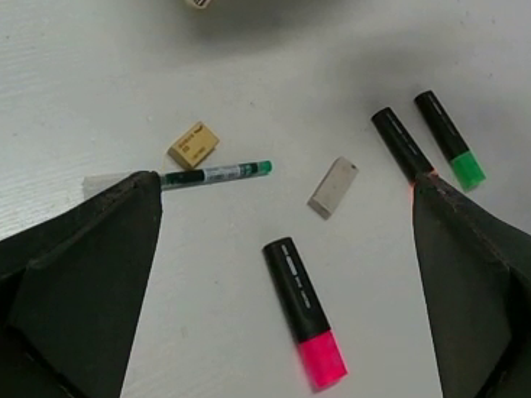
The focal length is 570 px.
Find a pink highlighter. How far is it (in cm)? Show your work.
Location: (323, 362)
Opposite edges: (275, 242), (331, 383)
Span in pixels = sqrt((331 - 275)**2 + (383 - 242)**2) = 152 px
Real span ~ 10.4 cm
Distance = focal length * real span / span in pixels = 570 * 10.4 / 152 = 39.0 cm
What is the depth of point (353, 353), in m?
0.422
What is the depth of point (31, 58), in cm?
39.7
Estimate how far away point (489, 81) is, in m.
0.661
